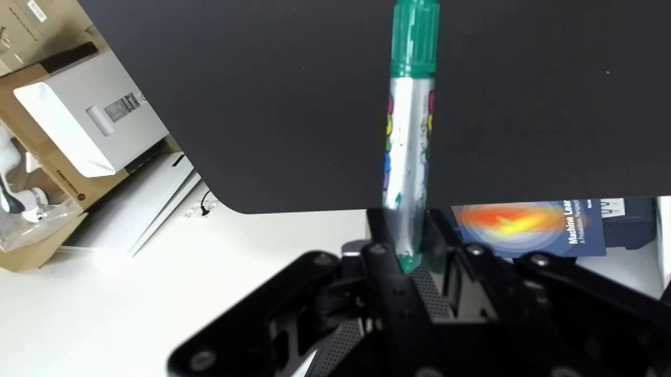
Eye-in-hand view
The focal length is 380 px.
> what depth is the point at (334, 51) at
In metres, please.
About 0.388 metres.
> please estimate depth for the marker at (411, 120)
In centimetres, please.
About 15.5 centimetres.
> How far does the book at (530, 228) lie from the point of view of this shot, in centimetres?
About 70.4 centimetres.
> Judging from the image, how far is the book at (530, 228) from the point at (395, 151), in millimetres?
About 641 millimetres.
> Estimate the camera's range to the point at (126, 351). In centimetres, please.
About 114.9 centimetres.
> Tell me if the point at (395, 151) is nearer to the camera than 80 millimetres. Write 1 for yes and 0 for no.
0
